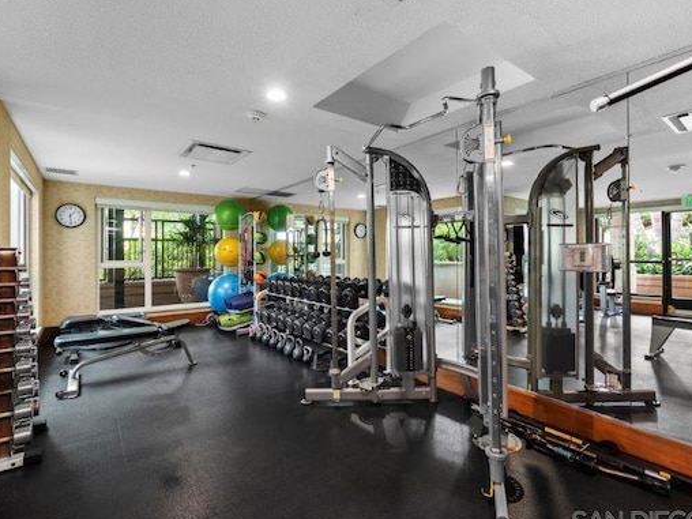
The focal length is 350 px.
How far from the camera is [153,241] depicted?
657 centimetres

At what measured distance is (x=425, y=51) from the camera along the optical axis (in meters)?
2.28

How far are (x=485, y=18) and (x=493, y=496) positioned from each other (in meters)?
2.43

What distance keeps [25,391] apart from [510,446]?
9.59 feet

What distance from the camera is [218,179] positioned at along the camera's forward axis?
5509mm

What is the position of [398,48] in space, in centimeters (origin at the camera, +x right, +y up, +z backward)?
(30, 123, -199)

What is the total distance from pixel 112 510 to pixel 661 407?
11.7 ft

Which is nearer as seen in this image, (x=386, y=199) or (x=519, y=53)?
(x=519, y=53)

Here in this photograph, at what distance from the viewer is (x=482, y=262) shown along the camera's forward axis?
2059 mm

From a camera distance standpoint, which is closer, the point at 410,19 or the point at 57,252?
the point at 410,19

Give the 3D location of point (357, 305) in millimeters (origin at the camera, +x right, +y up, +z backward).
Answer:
(123, -509, -3904)

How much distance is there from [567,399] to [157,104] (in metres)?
3.87

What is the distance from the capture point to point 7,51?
1.96 metres

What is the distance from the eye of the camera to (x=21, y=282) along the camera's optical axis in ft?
7.57

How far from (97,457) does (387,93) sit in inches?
135

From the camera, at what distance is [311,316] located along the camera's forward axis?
4.42 meters

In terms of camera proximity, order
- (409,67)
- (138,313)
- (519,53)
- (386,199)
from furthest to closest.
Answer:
(138,313) → (386,199) → (409,67) → (519,53)

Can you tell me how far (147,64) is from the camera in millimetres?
2138

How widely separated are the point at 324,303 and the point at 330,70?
2715 millimetres

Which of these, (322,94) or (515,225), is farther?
(515,225)

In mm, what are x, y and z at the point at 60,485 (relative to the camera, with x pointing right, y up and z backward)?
(-1652, -1302, -2020)

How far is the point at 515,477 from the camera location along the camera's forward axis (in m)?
2.09

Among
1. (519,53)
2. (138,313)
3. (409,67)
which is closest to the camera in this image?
(519,53)
